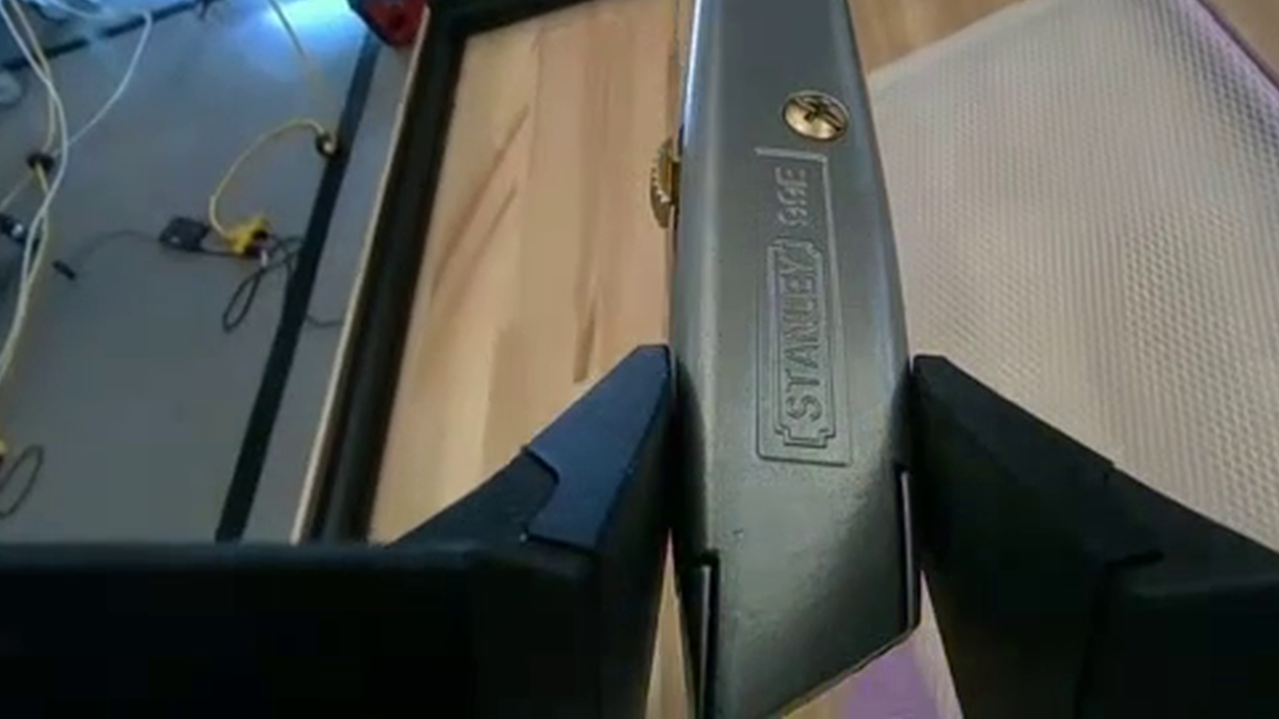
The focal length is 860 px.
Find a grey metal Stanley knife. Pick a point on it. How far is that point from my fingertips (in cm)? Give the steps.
Where the fingertips would meet: at (787, 399), depth ≈ 11.0 cm
Grey metal Stanley knife: at (797, 577), depth ≈ 8.8 cm
Ahead = object depth - fingertip depth = 8.8 - 11.0 = -2.2 cm
Right of the fingertips ≈ -0.1 cm
Down from the fingertips ≈ 1.5 cm
Straight-line distance = sqrt(ahead^2 + right^2 + down^2) = sqrt((-2.2)^2 + (-0.1)^2 + 1.5^2) = 2.7 cm
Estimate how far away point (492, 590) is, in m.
0.04
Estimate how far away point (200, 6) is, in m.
3.00
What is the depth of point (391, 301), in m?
0.44
